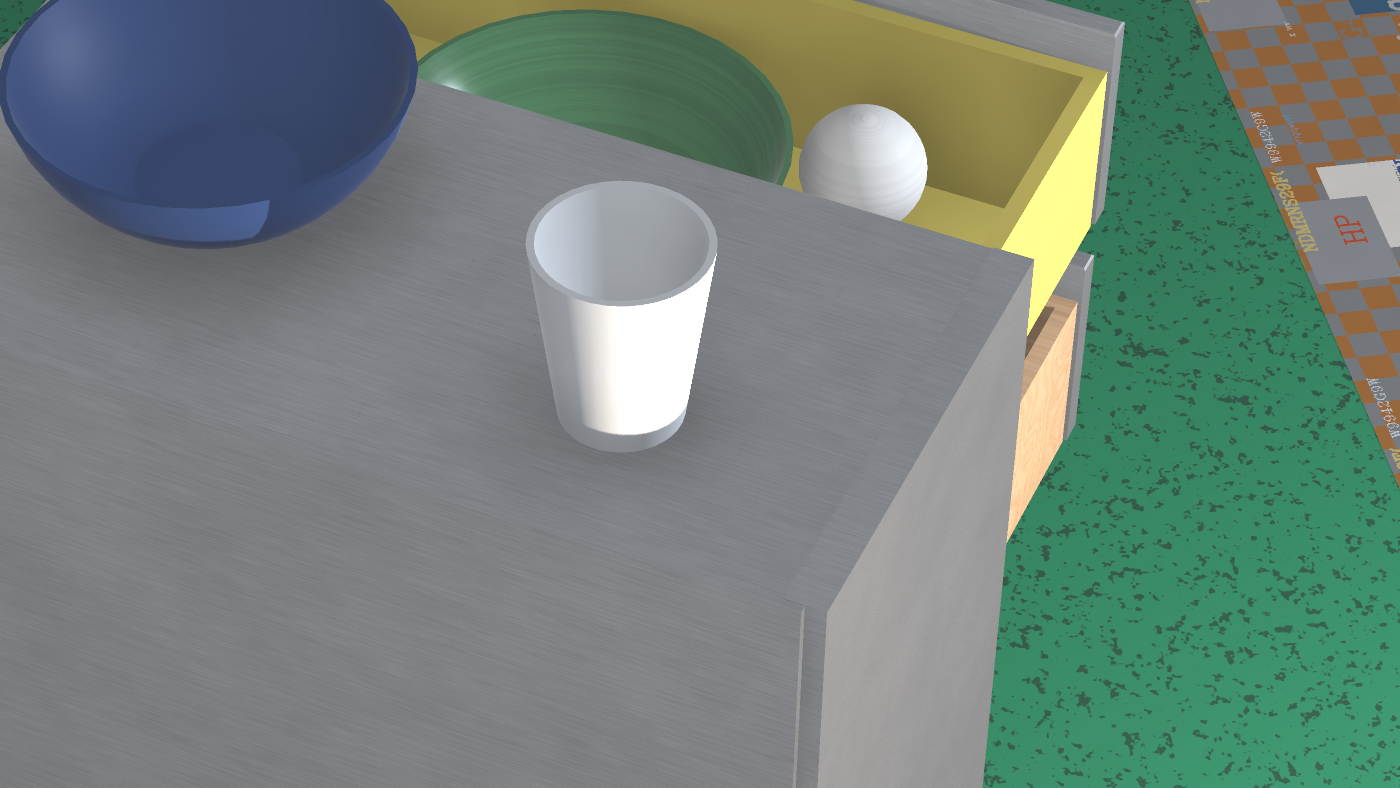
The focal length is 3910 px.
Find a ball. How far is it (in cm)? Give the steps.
Position in the image: (865, 161)
Endpoints: (806, 138), (926, 174)
Apparent size = sqrt((926 - 806)^2 + (174 - 138)^2) = 125 px
True size: about 5.5 cm
Depth = focal length * true size / apparent size = 3910 * 5.5 / 125 = 172.0 cm
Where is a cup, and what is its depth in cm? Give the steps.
Position in the image: (621, 345)
Endpoints: (609, 181), (659, 443)
Apparent size = sqrt((659 - 609)^2 + (443 - 181)^2) = 267 px
True size: about 9.9 cm
Depth = focal length * true size / apparent size = 3910 * 9.9 / 267 = 145.0 cm
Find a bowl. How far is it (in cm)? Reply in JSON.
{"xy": [208, 110], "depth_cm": 158.8}
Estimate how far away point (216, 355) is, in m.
1.489
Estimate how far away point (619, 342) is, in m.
1.405
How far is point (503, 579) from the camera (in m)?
1.452
